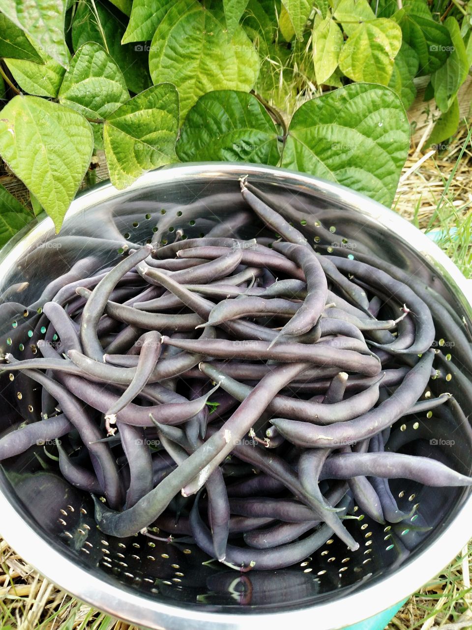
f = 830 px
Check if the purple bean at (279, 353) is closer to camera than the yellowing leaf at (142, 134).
yes
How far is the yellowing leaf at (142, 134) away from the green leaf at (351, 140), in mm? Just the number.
152
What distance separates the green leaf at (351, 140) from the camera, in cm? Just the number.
59.0
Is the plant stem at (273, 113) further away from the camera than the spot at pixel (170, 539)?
yes
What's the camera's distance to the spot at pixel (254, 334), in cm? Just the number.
46.4
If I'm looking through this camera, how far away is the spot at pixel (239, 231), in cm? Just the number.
56.0
